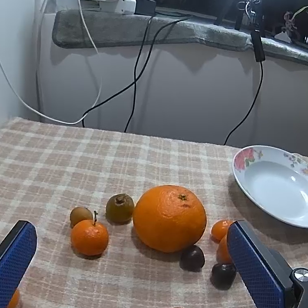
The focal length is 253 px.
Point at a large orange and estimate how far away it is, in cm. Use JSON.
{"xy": [169, 224], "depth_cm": 22.2}
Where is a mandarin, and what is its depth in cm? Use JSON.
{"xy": [90, 238], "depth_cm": 22.6}
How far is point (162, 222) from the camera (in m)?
0.224
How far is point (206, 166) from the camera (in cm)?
38.7
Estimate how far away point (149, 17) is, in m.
0.472
